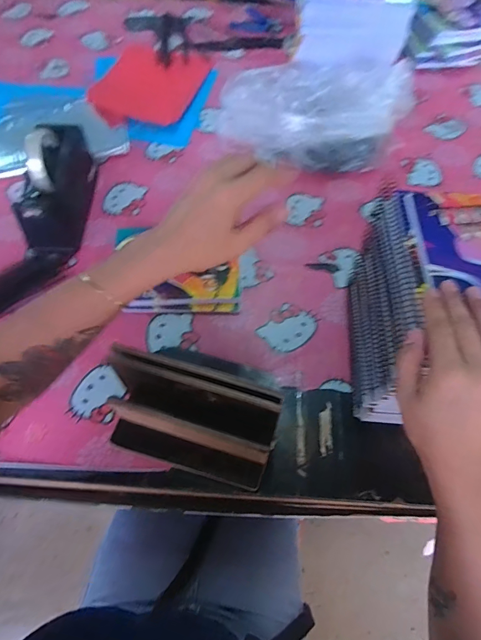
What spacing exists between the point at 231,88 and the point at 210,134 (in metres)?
0.099

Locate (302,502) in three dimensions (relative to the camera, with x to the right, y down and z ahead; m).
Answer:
(0.078, 0.230, 0.456)

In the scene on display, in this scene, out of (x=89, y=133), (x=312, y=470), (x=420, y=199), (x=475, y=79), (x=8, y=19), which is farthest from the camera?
(x=8, y=19)

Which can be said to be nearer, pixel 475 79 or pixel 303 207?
pixel 303 207

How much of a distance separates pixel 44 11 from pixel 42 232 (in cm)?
83.7

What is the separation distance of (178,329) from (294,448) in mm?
241

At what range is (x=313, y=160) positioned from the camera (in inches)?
29.46

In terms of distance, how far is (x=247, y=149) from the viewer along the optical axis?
2.550ft

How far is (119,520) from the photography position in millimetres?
614

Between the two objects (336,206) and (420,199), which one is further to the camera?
(336,206)

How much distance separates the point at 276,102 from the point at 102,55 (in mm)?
556

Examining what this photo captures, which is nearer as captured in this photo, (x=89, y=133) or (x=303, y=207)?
(x=303, y=207)

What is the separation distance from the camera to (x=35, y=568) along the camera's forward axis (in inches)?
46.37

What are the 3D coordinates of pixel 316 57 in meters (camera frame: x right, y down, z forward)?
(0.156, -0.528, 0.841)

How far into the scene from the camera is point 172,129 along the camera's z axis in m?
0.841

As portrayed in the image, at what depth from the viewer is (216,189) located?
0.360 meters

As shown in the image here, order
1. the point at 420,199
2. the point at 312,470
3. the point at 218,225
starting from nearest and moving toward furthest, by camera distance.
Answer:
the point at 218,225
the point at 420,199
the point at 312,470

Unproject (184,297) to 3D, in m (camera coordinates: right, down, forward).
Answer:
(-0.083, -0.030, 0.587)

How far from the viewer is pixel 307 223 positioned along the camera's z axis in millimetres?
697

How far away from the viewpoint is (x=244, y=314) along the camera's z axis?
23.22 inches

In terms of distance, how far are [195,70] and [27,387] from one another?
88.7cm

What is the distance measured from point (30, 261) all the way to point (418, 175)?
71.8 centimetres

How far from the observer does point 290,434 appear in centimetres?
48.7
